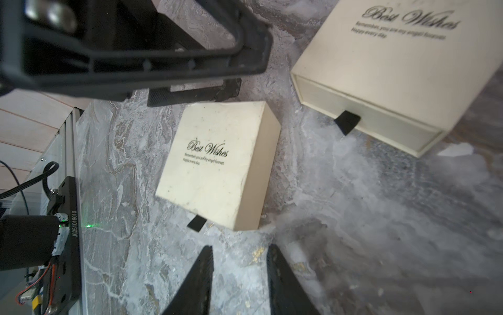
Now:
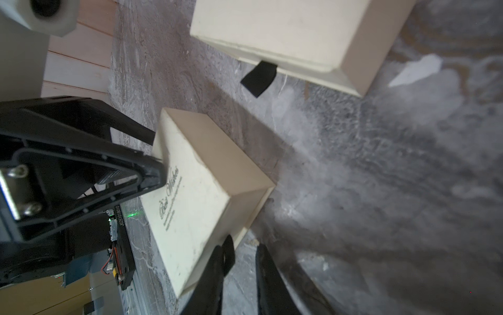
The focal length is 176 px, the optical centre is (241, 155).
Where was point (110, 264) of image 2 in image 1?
[31, 289]
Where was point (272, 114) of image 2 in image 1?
[332, 152]
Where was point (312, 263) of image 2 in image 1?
[365, 289]
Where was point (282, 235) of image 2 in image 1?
[334, 260]
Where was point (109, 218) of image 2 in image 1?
[60, 224]
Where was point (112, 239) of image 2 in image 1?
[54, 253]
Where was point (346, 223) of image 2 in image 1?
[402, 252]
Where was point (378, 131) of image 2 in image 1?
[430, 183]
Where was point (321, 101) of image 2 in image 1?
[381, 153]
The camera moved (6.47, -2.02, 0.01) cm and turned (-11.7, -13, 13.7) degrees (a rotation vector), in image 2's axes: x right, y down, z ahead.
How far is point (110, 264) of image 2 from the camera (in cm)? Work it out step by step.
In image 1: (31, 289)
Lens distortion: small, but non-square pixels can throw off triangulation
Depth ≈ 31.2 cm
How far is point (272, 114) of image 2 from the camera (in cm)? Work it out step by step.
In image 1: (332, 152)
Lens distortion: small
Corrected for the turn = (332, 152) rotated by (11.7, 13, -13.7) degrees = (387, 80)
Parallax in x = 387 − 272 = 115 px
Pixels from centre = 387 − 241 = 146 px
Depth = (focal length × move right − pixels from centre × move ahead) ÷ parallax = (176 × 6.47 − 146 × 0.01) ÷ 115 = (1138.72 − 1.46) ÷ 115 = 1137.26 ÷ 115 = 9.9 cm
